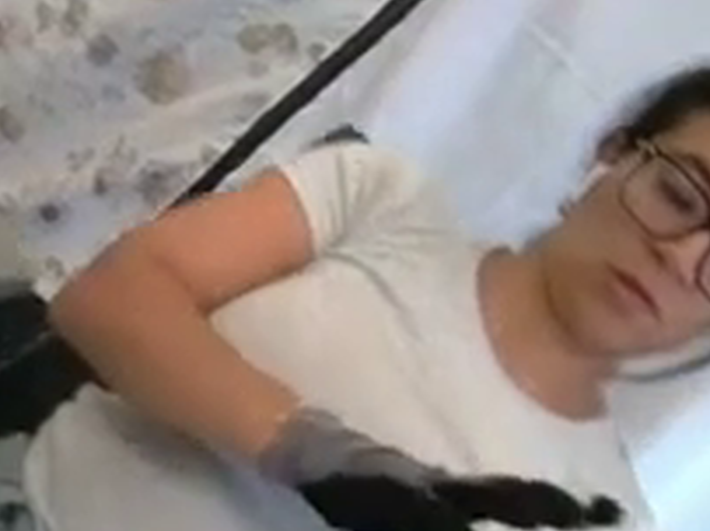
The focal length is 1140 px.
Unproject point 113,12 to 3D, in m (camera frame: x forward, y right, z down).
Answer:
(2.365, -0.501, -0.523)

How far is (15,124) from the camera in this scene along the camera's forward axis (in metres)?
2.374

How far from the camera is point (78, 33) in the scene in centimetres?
237.3

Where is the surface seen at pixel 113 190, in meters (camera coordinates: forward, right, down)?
(2.305, -0.493, -0.156)

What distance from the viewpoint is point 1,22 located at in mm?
2404

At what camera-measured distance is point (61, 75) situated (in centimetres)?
236.8

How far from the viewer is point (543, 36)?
193.7 centimetres

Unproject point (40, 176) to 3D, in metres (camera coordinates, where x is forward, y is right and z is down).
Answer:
(2.343, -0.658, -0.193)

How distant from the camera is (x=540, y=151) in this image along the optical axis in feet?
6.228

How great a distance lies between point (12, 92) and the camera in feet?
7.819

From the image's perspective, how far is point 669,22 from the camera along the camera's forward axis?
6.193 feet

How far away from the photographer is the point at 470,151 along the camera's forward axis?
193.0cm
